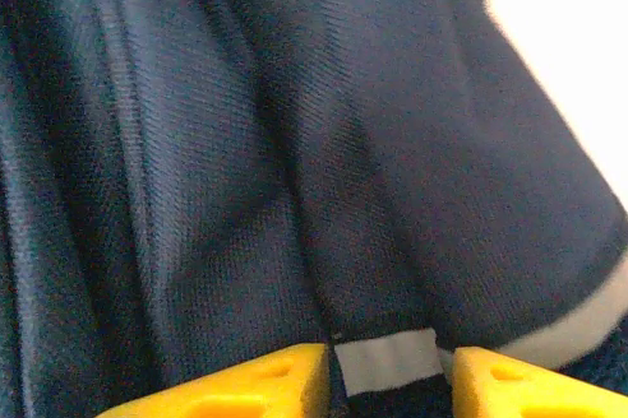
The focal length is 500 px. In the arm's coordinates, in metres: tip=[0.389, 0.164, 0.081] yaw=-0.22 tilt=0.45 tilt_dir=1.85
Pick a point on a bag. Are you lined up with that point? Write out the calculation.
Bag: pixel (234, 140)
Going straight down, the gripper lands at: (395, 359)
Gap right in the image ≈ -0.027 m
Gap up in the image ≈ 0.042 m
Image right, in the arm's axes = (cos(yaw), sin(yaw)) = (cos(-0.22), sin(-0.22)) = (0.976, -0.218)
Image up, in the arm's axes = (-sin(yaw), cos(yaw)) = (0.218, 0.976)
Move = gap right · image right + gap up · image up = -0.027 · (0.976, -0.218) + 0.042 · (0.218, 0.976) = (-0.017, 0.047) m
Target = tip + move = (0.389, 0.164) + (-0.017, 0.047) = (0.372, 0.211) m
Length of the move = √((-0.017)² + 0.047²) = 0.050 m
Lined up (within 0.02 m)? 0.050 ≥ 0.02, so no
